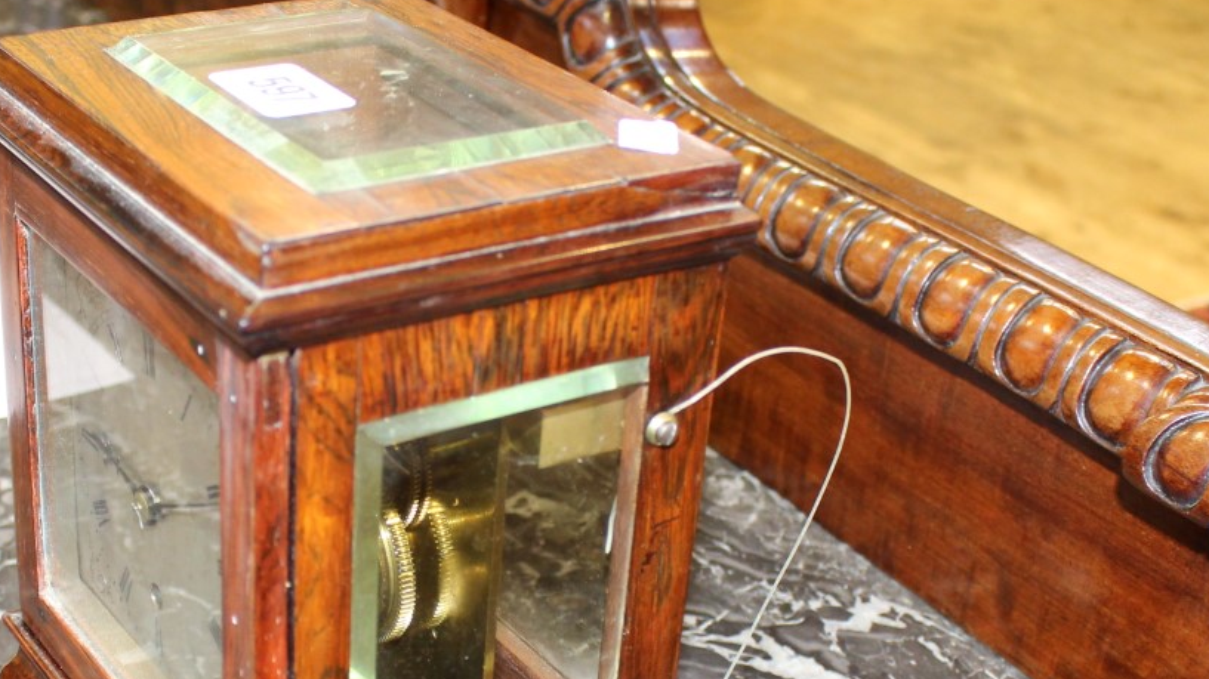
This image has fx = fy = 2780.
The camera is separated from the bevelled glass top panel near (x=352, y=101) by 58.0 cm.
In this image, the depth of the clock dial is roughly 62.9 cm.
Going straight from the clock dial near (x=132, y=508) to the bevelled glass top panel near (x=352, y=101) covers 11.0 cm.
